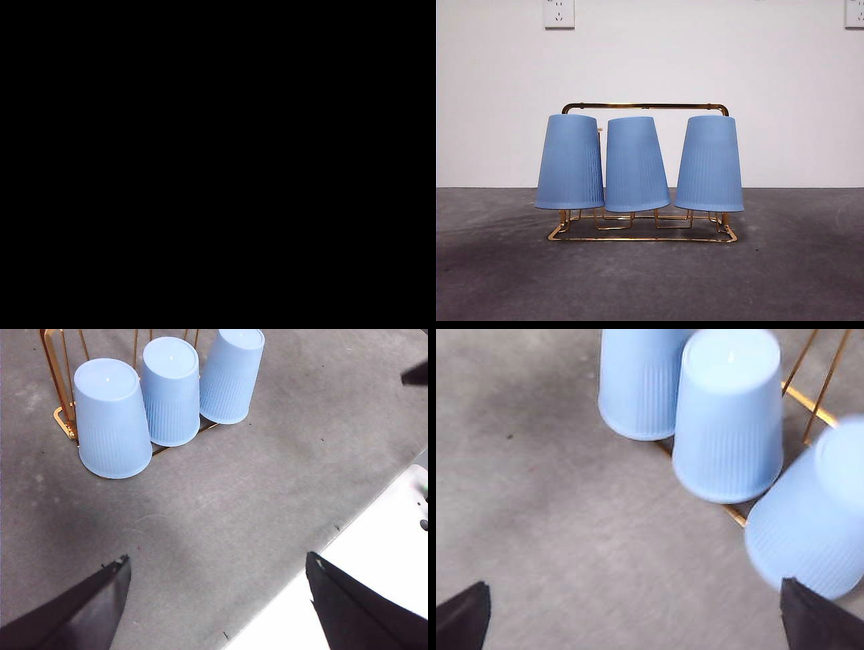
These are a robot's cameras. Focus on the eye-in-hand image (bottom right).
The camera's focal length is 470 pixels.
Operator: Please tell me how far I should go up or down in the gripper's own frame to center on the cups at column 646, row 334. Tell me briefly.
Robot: Around 50 millimetres up, I think.
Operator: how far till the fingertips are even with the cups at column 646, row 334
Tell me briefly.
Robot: Roughly 205 millimetres ahead of the tips.
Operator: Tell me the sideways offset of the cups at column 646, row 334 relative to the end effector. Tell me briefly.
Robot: Roughly 6 millimetres right for the cups at column 646, row 334.
